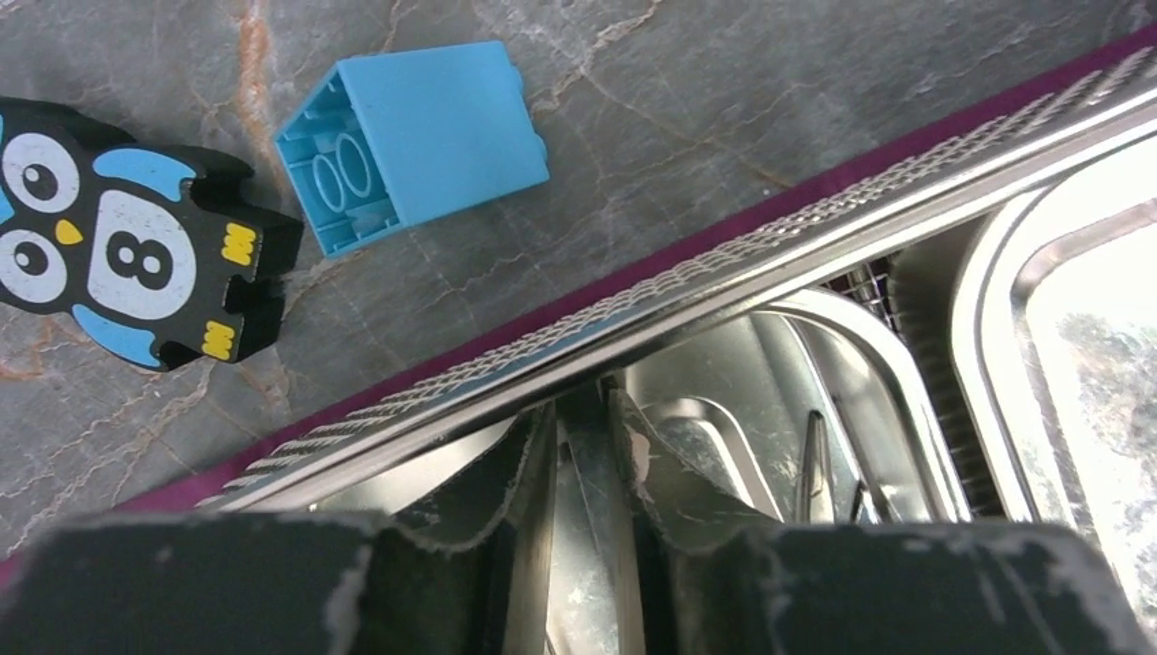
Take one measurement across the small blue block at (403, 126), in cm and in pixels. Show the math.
Real size ≈ 3.1 cm
Opposite edges: (378, 55), (436, 218)
Apparent size = √((436 − 378)² + (218 − 55)²) = 173 px
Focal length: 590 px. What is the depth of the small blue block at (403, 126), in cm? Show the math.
Distance from the camera = focal length × real size ÷ apparent size = 590 × 3.1 ÷ 173 = 10.6 cm
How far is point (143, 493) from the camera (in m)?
0.175
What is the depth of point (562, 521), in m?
0.165
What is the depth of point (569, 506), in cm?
16.4
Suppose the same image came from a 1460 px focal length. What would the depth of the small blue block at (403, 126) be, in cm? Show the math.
Distance from the camera = focal length × real size ÷ apparent size = 1460 × 3.1 ÷ 173 = 26.2 cm
